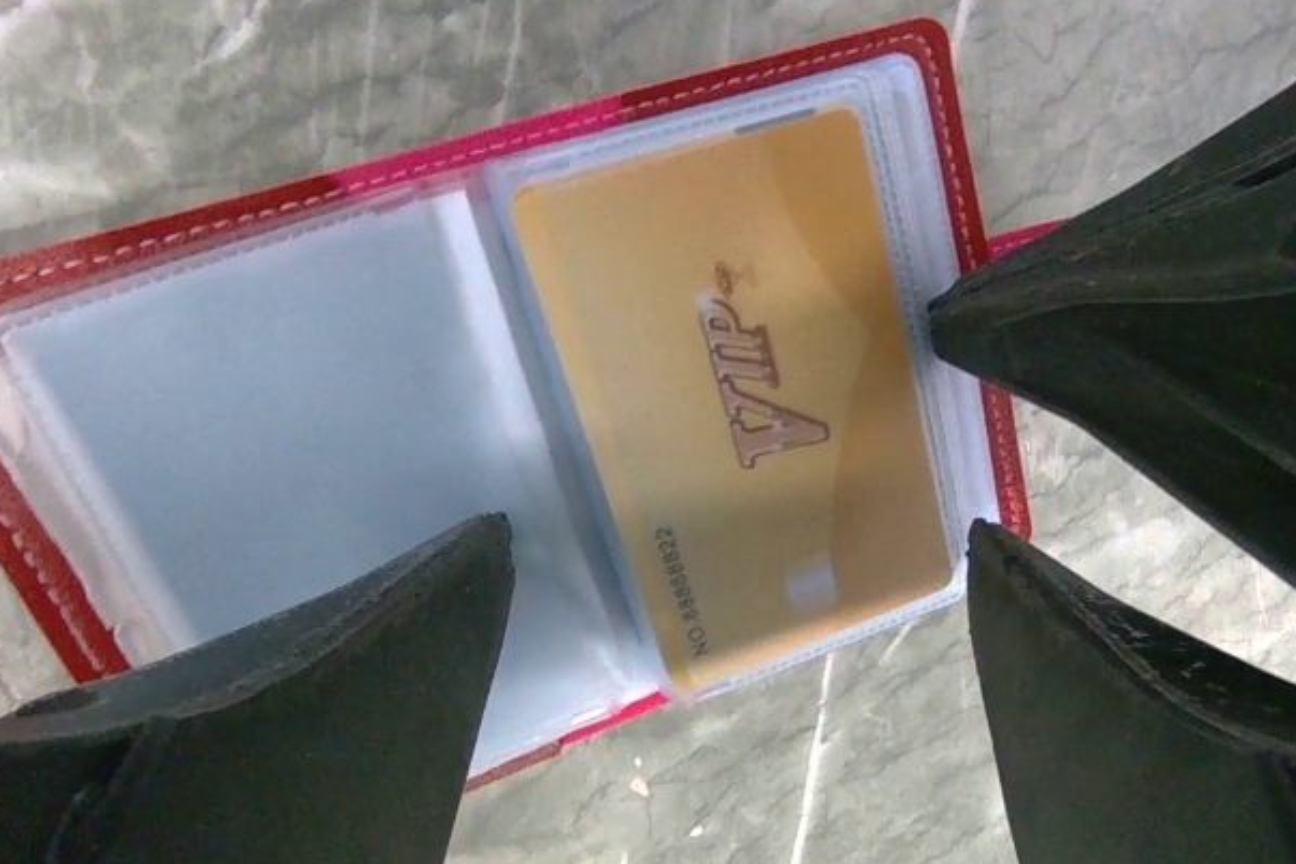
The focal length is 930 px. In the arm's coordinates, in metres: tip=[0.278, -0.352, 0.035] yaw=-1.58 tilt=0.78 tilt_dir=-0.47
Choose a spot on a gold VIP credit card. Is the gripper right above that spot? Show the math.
Gold VIP credit card: pixel (725, 379)
Spot straight below the gripper: (733, 533)
Gap right in the image ≈ -0.001 m
Gap up in the image ≈ 0.025 m
Image right, in the arm's axes = (cos(yaw), sin(yaw)) = (cos(-1.58), sin(-1.58)) = (-0.009, -1.000)
Image up, in the arm's axes = (-sin(yaw), cos(yaw)) = (1.000, -0.009)
Move = gap right × image right + gap up × image up = -0.001 × (-0.009, -1.000) + 0.025 × (1.000, -0.009) = (0.025, 0.001) m
New position = tip + move = (0.278, -0.352) + (0.025, 0.001) = (0.303, -0.351) m
Distance to move = √(0.025² + 0.001²) = 0.025 m
Lined up (within 0.02 m)? 0.025 ≥ 0.02, so no
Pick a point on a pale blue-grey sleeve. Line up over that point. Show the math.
Pale blue-grey sleeve: pixel (252, 400)
Spot straight below the gripper: (733, 533)
Gap right in the image ≈ -0.066 m
Gap up in the image ≈ 0.025 m
Image right, in the arm's axes = (cos(yaw), sin(yaw)) = (cos(-1.58), sin(-1.58)) = (-0.009, -1.000)
Image up, in the arm's axes = (-sin(yaw), cos(yaw)) = (1.000, -0.009)
Move = gap right × image right + gap up × image up = -0.066 × (-0.009, -1.000) + 0.025 × (1.000, -0.009) = (0.026, 0.066) m
New position = tip + move = (0.278, -0.352) + (0.026, 0.066) = (0.304, -0.286) m
Distance to move = √(0.026² + 0.066²) = 0.071 m
Lined up to begin with (within 0.02 m)? 0.071 ≥ 0.02, so no
